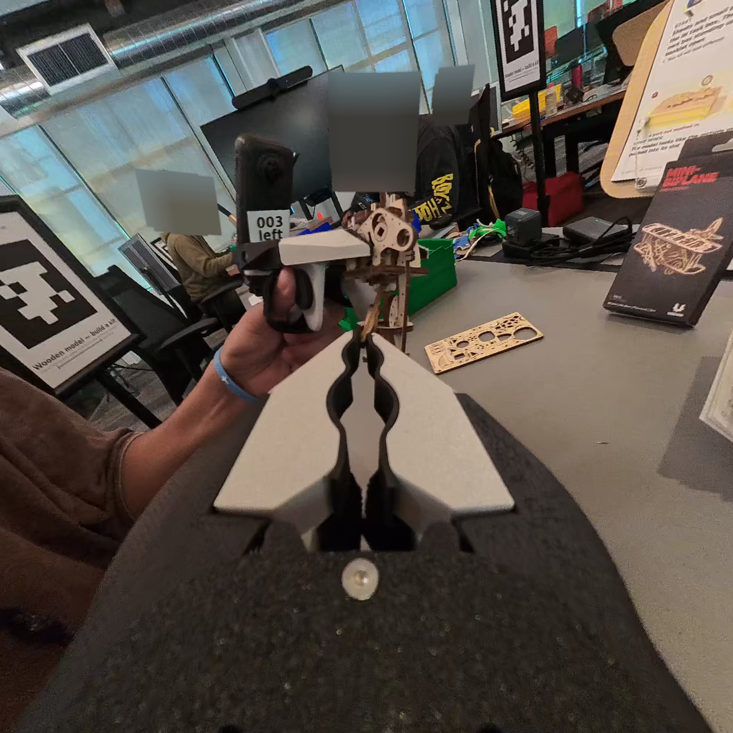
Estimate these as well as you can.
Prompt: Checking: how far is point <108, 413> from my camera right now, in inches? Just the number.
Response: 123.1

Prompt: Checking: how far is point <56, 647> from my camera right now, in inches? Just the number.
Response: 9.1

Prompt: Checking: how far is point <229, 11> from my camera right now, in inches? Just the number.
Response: 130.9

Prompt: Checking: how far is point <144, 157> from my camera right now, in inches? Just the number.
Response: 159.4

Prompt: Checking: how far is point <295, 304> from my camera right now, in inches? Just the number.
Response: 8.6

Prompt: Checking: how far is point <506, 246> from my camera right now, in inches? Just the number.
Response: 28.1

